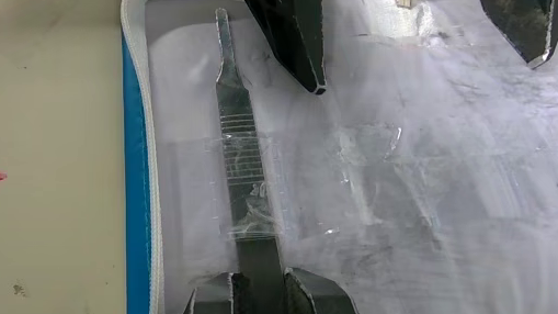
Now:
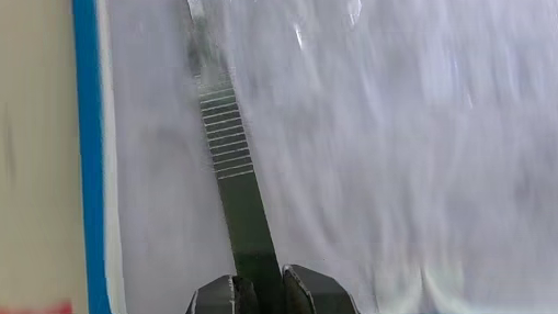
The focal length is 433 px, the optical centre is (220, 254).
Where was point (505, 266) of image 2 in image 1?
out of view
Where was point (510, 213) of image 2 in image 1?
out of view
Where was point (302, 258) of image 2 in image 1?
out of view
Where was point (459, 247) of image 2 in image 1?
out of view
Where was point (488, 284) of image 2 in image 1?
out of view
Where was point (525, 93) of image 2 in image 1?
out of view
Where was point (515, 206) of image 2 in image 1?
out of view
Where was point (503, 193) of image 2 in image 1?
out of view
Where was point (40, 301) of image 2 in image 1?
out of view
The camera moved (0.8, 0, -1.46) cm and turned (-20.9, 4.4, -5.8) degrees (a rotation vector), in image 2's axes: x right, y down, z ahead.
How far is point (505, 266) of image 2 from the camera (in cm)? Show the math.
In image 1: out of view, so can't triangulate
Depth: about 12.7 cm
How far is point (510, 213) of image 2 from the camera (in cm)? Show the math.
In image 1: out of view, so can't triangulate
Depth: about 12.8 cm
